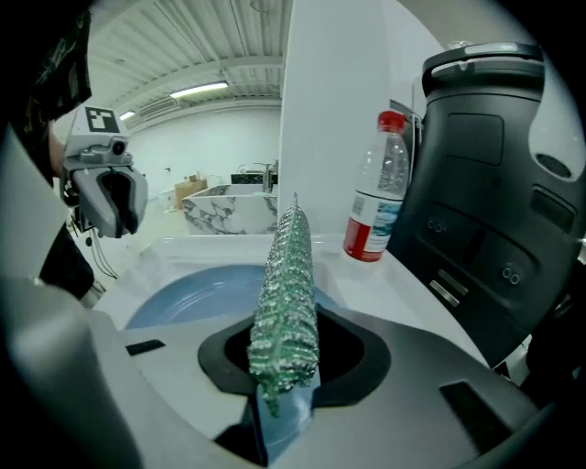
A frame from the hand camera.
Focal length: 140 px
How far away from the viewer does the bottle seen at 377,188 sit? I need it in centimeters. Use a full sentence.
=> The camera sees the bottle seen at 377,188 at a depth of 14.2cm.
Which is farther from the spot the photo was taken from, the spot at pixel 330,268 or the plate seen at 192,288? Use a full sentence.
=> Between the spot at pixel 330,268 and the plate seen at 192,288, the greater distance from the camera belongs to the spot at pixel 330,268.
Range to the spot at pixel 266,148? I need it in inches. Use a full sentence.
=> From where the picture was taken, the spot at pixel 266,148 is about 122.0in away.
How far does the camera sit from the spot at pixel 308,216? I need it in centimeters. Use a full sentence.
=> The spot at pixel 308,216 lies at roughly 32.3cm from the camera.
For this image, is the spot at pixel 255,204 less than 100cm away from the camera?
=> Yes
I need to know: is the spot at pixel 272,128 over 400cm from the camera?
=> No
